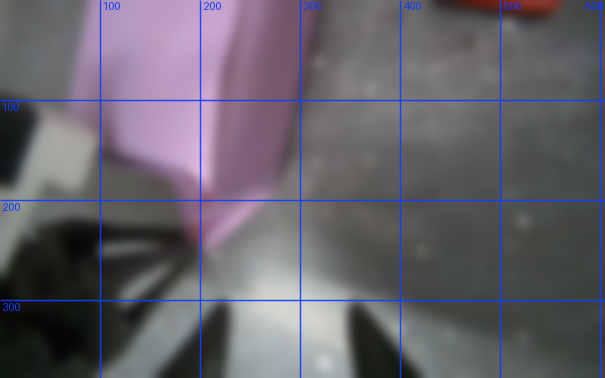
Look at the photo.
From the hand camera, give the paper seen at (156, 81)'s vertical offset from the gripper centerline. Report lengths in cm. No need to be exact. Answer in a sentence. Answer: That's 9 cm up, gripper frame.
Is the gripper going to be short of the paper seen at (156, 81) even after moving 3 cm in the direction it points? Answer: Yes.
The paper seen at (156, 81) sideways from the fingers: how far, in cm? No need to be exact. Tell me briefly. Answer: Should be 6 cm to the left.
